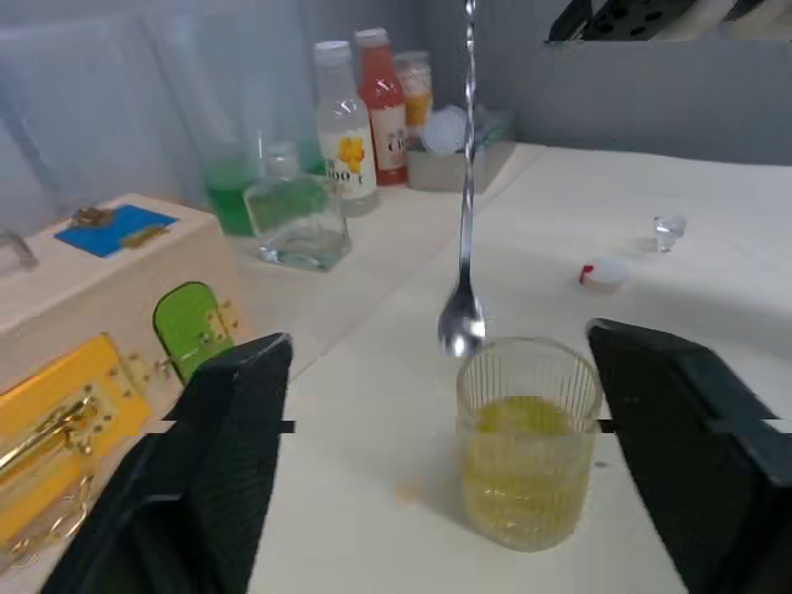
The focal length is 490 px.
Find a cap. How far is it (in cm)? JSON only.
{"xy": [328, 52], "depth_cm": 52.0}
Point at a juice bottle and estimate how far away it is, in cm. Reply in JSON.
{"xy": [380, 89], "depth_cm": 60.7}
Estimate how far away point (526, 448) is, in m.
0.220
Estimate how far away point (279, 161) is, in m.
0.471
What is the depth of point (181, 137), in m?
0.500
